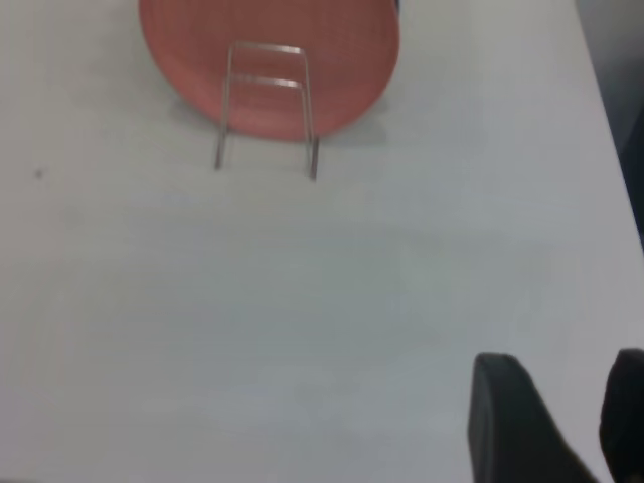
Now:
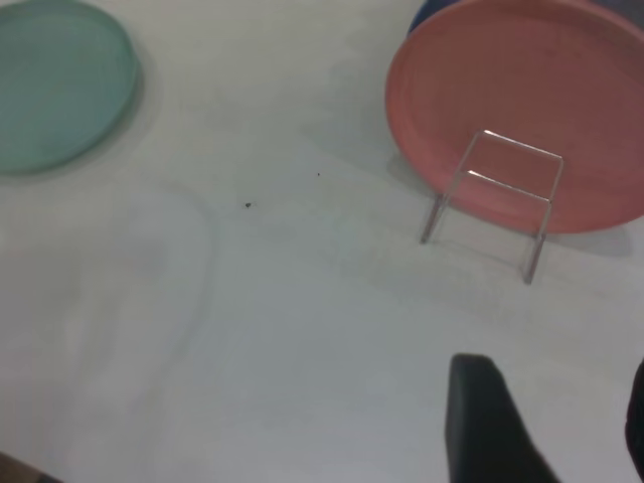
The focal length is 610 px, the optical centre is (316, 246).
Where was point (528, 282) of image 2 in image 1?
[313, 178]
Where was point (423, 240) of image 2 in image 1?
[217, 167]
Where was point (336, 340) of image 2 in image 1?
[157, 266]
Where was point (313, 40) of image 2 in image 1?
[70, 22]
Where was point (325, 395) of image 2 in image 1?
[158, 314]
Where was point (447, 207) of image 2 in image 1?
[230, 135]
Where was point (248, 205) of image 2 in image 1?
[38, 174]
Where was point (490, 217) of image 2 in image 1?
[270, 134]
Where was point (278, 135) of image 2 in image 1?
[54, 107]
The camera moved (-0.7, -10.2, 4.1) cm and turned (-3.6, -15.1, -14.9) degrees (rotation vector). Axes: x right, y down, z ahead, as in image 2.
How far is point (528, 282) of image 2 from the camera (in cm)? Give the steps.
In image 1: (313, 178)
Lens distortion: small
With the camera's turn undone = (313, 178) rotated by (3.6, 15.1, 14.9) degrees = (500, 159)
Parallax in y = 159 − 282 = -123 px
Pixels from centre = 159 − 246 = -87 px
Depth = (focal length × move down − pixels from centre × move ahead) ÷ parallax = (610 × (-10.2) − (-87) × 4.1) ÷ (-123) = (-6222 − (-356.7)) ÷ (-123) = -5865.3 ÷ (-123) = 47.7 cm
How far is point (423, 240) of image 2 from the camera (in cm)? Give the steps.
In image 1: (217, 167)
Lens distortion: small
With the camera's turn undone = (217, 167) rotated by (3.6, 15.1, 14.9) degrees = (406, 126)
Parallax in y = 126 − 240 = -114 px
Pixels from centre = 126 − 246 = -120 px
Depth = (focal length × move down − pixels from centre × move ahead) ÷ parallax = (610 × (-10.2) − (-120) × 4.1) ÷ (-114) = (-6222 − (-492)) ÷ (-114) = -5730 ÷ (-114) = 50.3 cm
